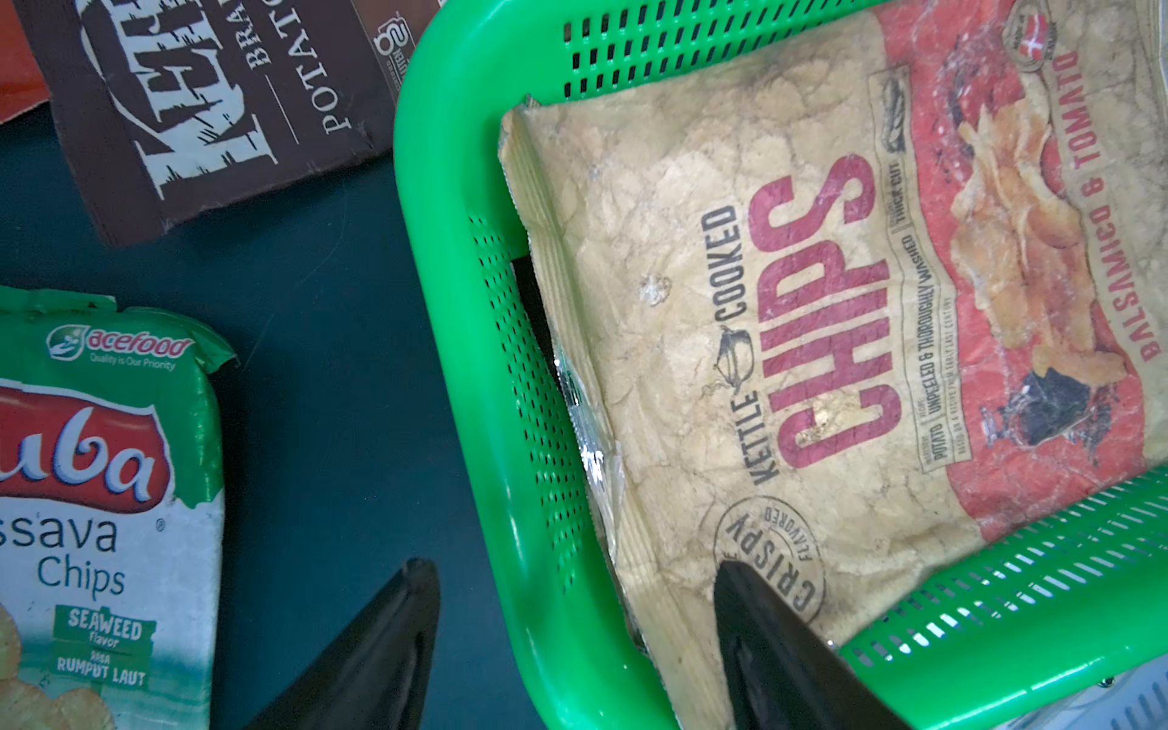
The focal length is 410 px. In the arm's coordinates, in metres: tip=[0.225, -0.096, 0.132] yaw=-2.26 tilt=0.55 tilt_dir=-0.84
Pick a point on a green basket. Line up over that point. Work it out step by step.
Green basket: pixel (456, 314)
Spot straight below the gripper: (563, 510)
Error right in the picture ~ -0.034 m
Error up in the picture ~ 0.064 m
Picture right, in the arm's axes = (cos(yaw), sin(yaw)) = (cos(-2.26), sin(-2.26)) = (-0.636, -0.772)
Picture up, in the arm's axes = (-sin(yaw), cos(yaw)) = (0.772, -0.636)
Move = error right * picture right + error up * picture up = -0.034 * (-0.636, -0.772) + 0.064 * (0.772, -0.636) = (0.071, -0.014) m
Target = tip + move = (0.225, -0.096) + (0.071, -0.014) = (0.296, -0.110) m
Length of the move = sqrt(0.071**2 + (-0.014)**2) = 0.072 m
Lined up before moving (within 0.02 m)? 0.072 >= 0.02, so no
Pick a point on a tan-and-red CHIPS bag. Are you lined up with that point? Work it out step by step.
Tan-and-red CHIPS bag: pixel (727, 285)
Spot straight below the gripper: (563, 510)
Error right in the picture ~ 0.059 m
Error up in the picture ~ 0.077 m
Picture right, in the arm's axes = (cos(yaw), sin(yaw)) = (cos(-2.26), sin(-2.26)) = (-0.636, -0.772)
Picture up, in the arm's axes = (-sin(yaw), cos(yaw)) = (0.772, -0.636)
Move = error right * picture right + error up * picture up = 0.059 * (-0.636, -0.772) + 0.077 * (0.772, -0.636) = (0.022, -0.095) m
Target = tip + move = (0.225, -0.096) + (0.022, -0.095) = (0.247, -0.191) m
Length of the move = sqrt(0.022**2 + (-0.095)**2) = 0.098 m
Lined up (within 0.02 m)? 0.098 >= 0.02, so no
